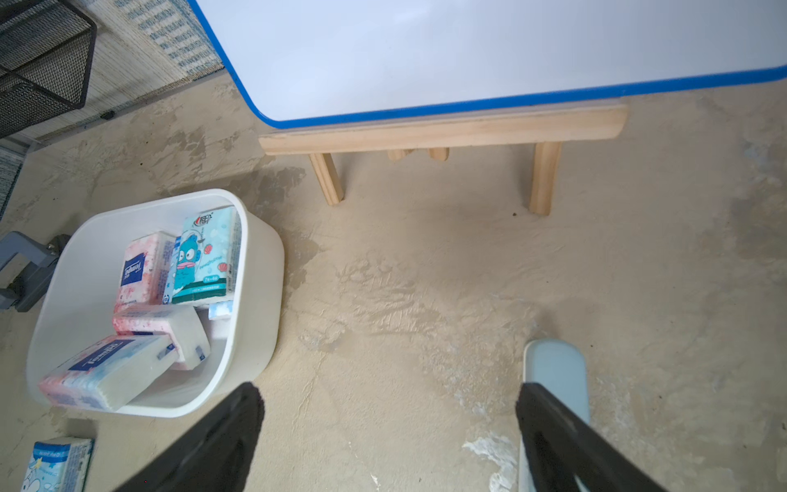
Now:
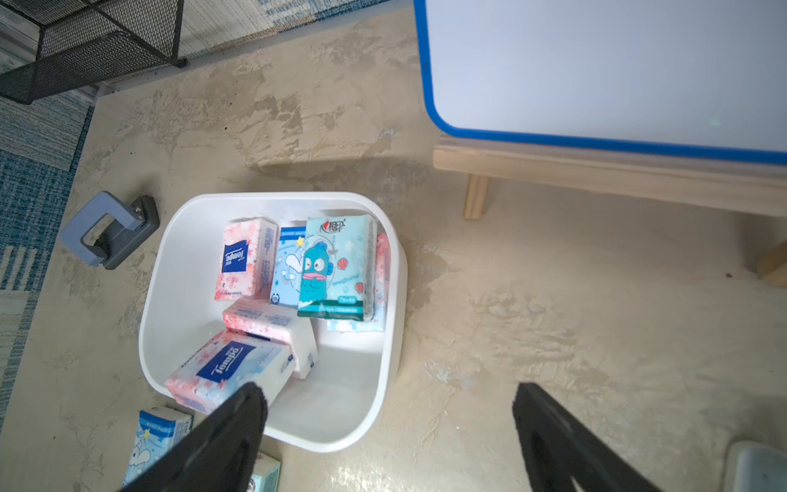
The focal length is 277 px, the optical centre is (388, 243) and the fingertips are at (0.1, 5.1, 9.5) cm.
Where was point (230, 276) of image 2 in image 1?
[128, 287]
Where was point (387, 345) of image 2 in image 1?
[236, 307]
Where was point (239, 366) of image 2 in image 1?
[111, 355]
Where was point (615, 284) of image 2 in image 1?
[440, 236]
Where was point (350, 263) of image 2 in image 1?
[214, 247]
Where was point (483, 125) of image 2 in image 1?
[296, 115]
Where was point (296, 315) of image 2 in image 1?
[174, 305]
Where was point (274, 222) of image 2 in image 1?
[173, 235]
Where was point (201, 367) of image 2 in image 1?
[75, 363]
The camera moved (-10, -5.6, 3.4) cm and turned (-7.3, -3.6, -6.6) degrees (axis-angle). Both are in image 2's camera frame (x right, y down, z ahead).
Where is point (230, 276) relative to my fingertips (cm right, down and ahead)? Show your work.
Same point in image 1: (128, 287)
Lens distortion: small
Without the rotation = (128, 287) rotated by (7.3, 3.6, 6.6) degrees = (159, 223)
Disparity in x = 159 - 230 = -71 px
Pixels from centre = 159 - 388 = -229 px
Depth = (focal length * move right - pixels from centre * move ahead) / disparity = (277 * (-10) - (-229) * 3.4) / (-71) = (-2770 - (-778.6)) / (-71) = -1991.4 / (-71) = 28.0 cm
Right of the camera ~ -16.0 cm
Down from the camera ~ 3.1 cm
Offset = (right, down, depth) - fingertips = (-16.0, 3.1, 28.0) - (0.1, 5.1, 9.5) = (-16.1, -2.0, 18.5) cm
If I closed now, would that point be between the fingertips? no
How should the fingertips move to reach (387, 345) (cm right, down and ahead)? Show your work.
Same point in image 1: (236, 307)
Lens distortion: small
Without the rotation = (236, 307) rotated by (7.3, 3.6, 6.6) degrees = (256, 253)
Disparity in x = 256 - 387 = -131 px
Pixels from centre = 256 - 388 = -132 px
Depth = (focal length * move right - pixels from centre * move ahead) / disparity = (277 * (-10) - (-132) * 3.4) / (-131) = (-2770 - (-448.8)) / (-131) = -2321.2 / (-131) = 17.7 cm
Right of the camera ~ -0.1 cm
Down from the camera ~ 6.1 cm
Offset = (right, down, depth) - fingertips = (-0.1, 6.1, 17.7) - (0.1, 5.1, 9.5) = (-0.2, 1.0, 8.2) cm
If I closed now, would that point be between the fingertips? no
